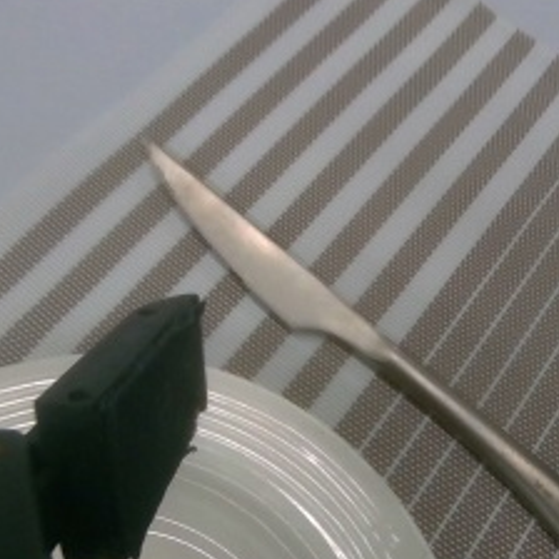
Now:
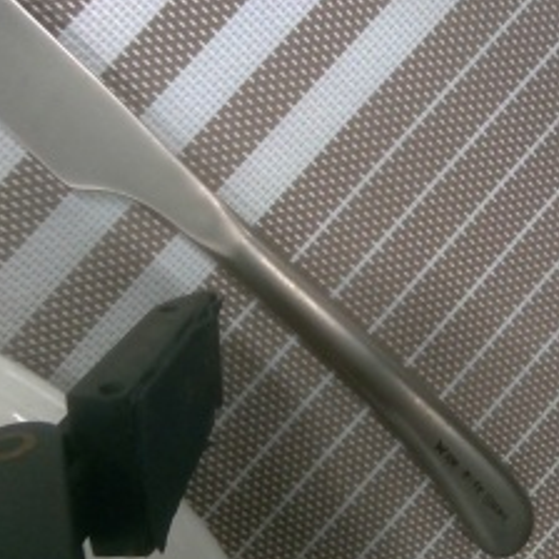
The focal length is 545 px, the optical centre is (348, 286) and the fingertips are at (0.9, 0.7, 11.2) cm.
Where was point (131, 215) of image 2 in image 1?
[324, 346]
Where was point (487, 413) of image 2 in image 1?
out of view
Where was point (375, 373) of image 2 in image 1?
[481, 436]
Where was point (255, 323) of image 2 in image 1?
[403, 408]
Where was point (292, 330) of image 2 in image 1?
[426, 411]
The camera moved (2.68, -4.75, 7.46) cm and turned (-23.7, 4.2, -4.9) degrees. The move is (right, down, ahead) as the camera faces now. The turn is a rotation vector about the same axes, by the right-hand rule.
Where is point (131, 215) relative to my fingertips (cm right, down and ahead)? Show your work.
Match in image 1: (324, 346)
Lens distortion: small
Without the rotation = (324, 346) rotated by (23.7, -4.2, 4.9) degrees = (286, 111)
Parallax in x = 286 - 131 = 155 px
Pixels from centre = 286 - 348 = -62 px
Depth = (focal length * move right - pixels from centre * move ahead) / parallax = (545 * 2.68 - (-62) * 7.46) / 155 = (1460.6 - (-462.52)) / 155 = 1923.12 / 155 = 12.4 cm
Right of the camera = (x - centre x) * depth / focal length = (131 - 348) * 12.4 / 545 = -4.9 cm
Down from the camera = (y - centre y) * depth / focal length = (215 - 286) * 12.4 / 545 = -1.6 cm
From the fingertips = (right, down, depth) - fingertips = (-4.9, -1.6, 12.4) - (0.9, 0.7, 11.2) = (-5.8, -2.3, 1.2) cm
Would the fingertips close on that exact spot? no
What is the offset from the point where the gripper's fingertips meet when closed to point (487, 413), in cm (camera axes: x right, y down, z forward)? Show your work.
Match in image 1: out of view, so can't triangulate
Depth by eye: about 14.1 cm
Right of the camera = (x - centre x) * depth / focal length = (487 - 348) * 14.1 / 545 = 3.6 cm
Down from the camera = (y - centre y) * depth / focal length = (413 - 286) * 14.1 / 545 = 3.3 cm
From the fingertips = (right, down, depth) - fingertips = (3.6, 3.3, 14.1) - (0.9, 0.7, 11.2) = (2.7, 2.6, 2.9) cm
Would the fingertips close on that exact spot? no
